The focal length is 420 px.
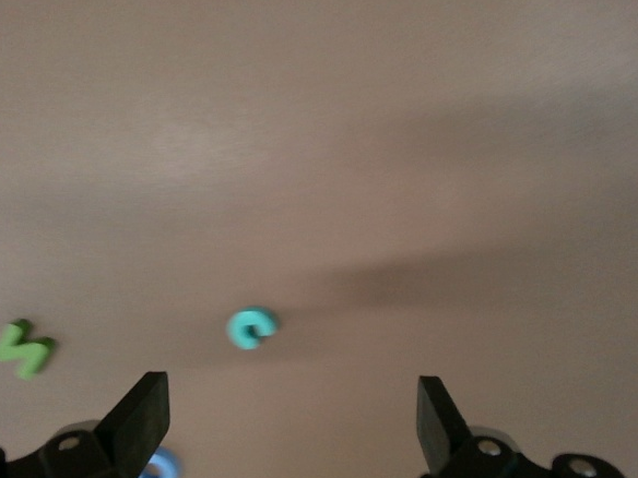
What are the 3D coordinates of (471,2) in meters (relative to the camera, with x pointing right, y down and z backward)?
(0.078, -0.121, -0.214)

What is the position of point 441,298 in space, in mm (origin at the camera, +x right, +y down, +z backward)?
(72, 35, -247)

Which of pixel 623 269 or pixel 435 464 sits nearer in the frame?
pixel 435 464

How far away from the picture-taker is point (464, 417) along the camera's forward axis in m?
0.26

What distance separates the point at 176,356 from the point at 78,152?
5.49 inches

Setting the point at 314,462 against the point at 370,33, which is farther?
the point at 314,462

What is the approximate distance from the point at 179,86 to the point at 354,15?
0.340 feet

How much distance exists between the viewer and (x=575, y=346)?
0.803 ft

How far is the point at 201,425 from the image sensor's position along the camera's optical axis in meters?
0.28

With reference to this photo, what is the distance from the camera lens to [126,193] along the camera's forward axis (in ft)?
0.83

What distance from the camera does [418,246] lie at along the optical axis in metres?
0.24

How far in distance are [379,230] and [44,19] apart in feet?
0.74

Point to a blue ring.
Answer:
(157, 470)

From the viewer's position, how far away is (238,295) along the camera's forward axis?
259mm

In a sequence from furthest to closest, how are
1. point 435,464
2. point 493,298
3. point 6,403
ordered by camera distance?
point 6,403, point 493,298, point 435,464

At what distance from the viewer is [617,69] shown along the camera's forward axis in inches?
8.40

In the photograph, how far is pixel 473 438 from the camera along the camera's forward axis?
0.11 meters
